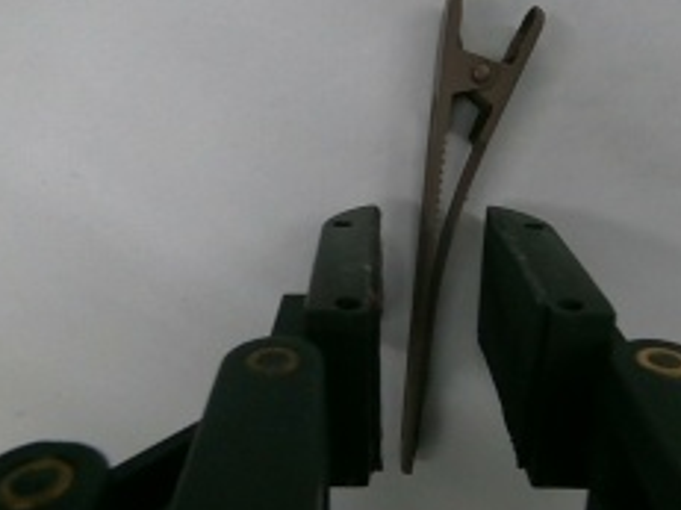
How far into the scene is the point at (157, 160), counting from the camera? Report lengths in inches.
4.5
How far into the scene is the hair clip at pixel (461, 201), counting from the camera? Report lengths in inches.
4.2
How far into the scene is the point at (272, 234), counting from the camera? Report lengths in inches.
4.5
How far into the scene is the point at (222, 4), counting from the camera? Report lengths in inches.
4.3
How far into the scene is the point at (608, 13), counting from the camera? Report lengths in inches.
4.0
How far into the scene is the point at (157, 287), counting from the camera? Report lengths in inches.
4.6
